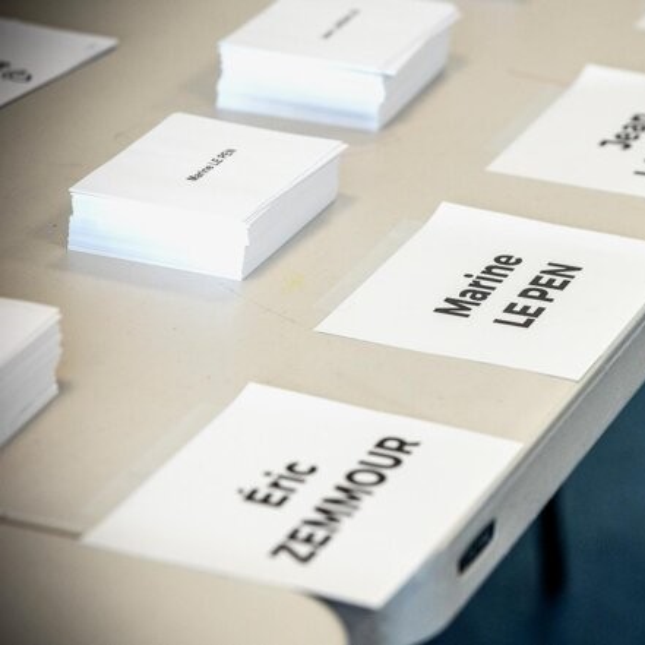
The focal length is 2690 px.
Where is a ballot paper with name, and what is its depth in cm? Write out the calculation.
Position in the image: (309, 495)
Edges: (84, 536), (508, 465)
Size in pixels = √((508 − 84)² + (536 − 465)²) = 430 px
True size ≈ 24.9 cm
Distance from the camera = focal length × true size / size in pixels = 2690 × 24.9 / 430 = 155.8 cm
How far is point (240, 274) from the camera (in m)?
1.789
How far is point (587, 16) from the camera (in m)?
2.245
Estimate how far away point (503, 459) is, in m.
1.586
